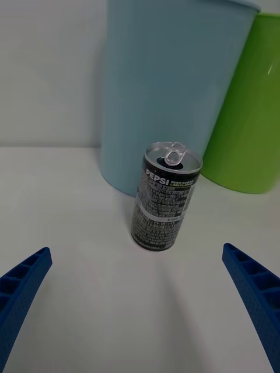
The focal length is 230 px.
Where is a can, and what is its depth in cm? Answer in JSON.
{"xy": [165, 202], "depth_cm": 20.1}
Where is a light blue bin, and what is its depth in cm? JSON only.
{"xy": [169, 87], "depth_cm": 22.9}
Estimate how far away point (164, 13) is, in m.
0.193
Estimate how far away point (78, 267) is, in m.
0.213
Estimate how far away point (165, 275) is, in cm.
21.8
